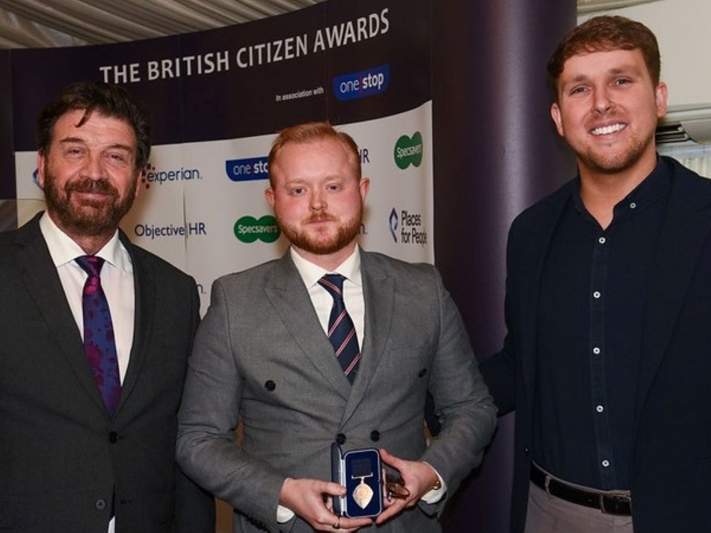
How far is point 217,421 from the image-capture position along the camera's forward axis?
7.19 feet

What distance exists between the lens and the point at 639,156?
222 cm

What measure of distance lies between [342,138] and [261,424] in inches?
32.2

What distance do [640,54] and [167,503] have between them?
1.81 m

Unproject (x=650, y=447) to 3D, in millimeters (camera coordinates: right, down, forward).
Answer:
(745, 458, 2104)

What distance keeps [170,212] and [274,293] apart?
3663 millimetres

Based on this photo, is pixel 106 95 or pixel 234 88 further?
pixel 234 88

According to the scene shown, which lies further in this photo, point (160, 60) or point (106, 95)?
point (160, 60)

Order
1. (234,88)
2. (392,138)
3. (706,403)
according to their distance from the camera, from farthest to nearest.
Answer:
(234,88), (392,138), (706,403)

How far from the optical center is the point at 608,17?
7.70 feet

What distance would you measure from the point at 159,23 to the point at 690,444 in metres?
5.06

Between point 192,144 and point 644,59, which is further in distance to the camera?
point 192,144

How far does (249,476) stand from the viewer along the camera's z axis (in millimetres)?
2071

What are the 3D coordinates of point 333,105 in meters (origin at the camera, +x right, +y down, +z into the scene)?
(-0.13, -0.93, 4.79)

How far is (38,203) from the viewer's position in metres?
5.47

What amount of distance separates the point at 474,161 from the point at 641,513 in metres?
1.84

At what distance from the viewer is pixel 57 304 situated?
7.21 feet

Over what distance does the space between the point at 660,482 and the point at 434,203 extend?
6.53 feet

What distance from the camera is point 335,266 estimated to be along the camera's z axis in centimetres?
232

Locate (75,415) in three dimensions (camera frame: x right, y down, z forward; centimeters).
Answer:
(-73, 39, 215)

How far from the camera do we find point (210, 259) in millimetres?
5567

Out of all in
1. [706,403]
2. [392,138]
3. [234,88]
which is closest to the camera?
[706,403]

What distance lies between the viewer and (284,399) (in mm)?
2156
